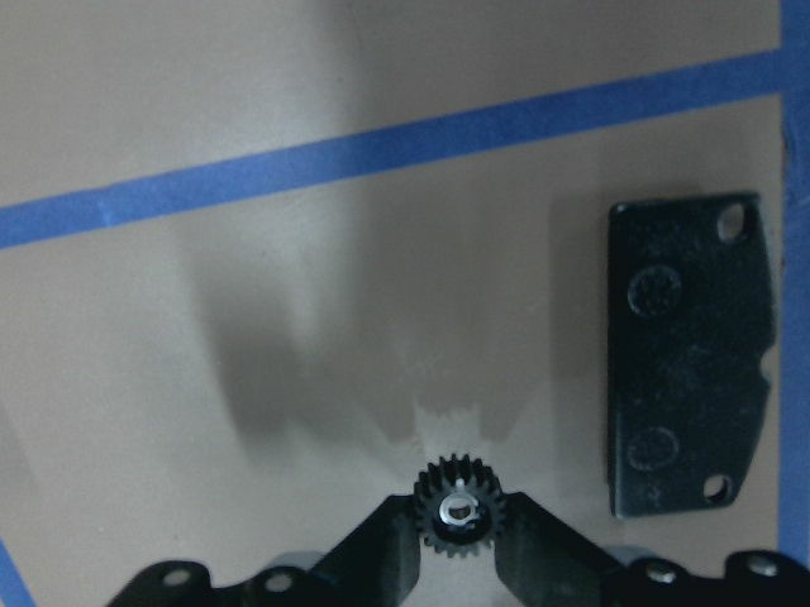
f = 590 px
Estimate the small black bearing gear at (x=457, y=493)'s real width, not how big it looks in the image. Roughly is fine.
Somewhere near 2 centimeters.
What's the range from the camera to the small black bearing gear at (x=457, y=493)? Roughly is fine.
Approximately 14 centimeters.
